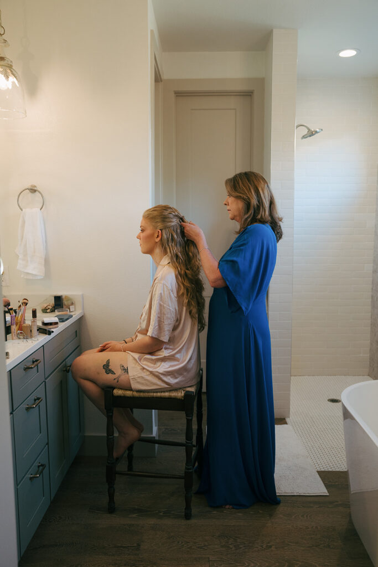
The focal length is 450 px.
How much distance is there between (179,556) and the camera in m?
1.80

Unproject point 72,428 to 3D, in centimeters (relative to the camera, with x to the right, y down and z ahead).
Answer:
(-61, 77, 236)

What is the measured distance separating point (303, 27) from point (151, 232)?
1.98 m

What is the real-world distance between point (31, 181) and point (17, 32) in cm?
78

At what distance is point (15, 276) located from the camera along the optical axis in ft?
8.35

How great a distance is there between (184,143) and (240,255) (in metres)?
1.94

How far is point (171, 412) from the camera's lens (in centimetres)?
332

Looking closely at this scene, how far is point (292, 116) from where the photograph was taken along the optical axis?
310 cm

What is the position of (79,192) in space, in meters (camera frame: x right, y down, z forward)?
(-0.61, -0.51, 2.50)

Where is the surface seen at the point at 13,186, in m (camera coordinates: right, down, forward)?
(-0.98, -0.54, 2.48)

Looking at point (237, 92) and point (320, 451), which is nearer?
point (320, 451)

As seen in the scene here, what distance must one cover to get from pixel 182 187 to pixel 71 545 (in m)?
2.63

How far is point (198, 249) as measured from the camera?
2.11 meters

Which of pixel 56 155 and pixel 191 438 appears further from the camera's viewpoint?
pixel 56 155

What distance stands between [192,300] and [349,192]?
2582 millimetres

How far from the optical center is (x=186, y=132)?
362 centimetres

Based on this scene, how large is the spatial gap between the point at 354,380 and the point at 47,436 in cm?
294

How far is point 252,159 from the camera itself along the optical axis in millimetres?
3568

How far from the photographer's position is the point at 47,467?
197 centimetres

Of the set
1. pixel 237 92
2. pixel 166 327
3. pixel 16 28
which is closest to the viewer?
pixel 166 327

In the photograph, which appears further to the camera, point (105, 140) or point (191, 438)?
point (105, 140)

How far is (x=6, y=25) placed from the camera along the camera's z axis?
7.77ft

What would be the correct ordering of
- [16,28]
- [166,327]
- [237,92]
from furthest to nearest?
[237,92] → [16,28] → [166,327]
